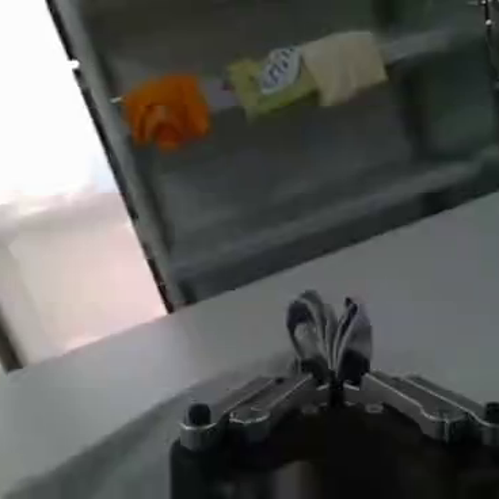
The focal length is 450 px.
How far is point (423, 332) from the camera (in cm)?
37.4
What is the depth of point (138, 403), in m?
0.397
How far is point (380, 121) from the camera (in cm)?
155.6
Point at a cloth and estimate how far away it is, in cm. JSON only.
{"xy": [342, 60], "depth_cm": 111.6}
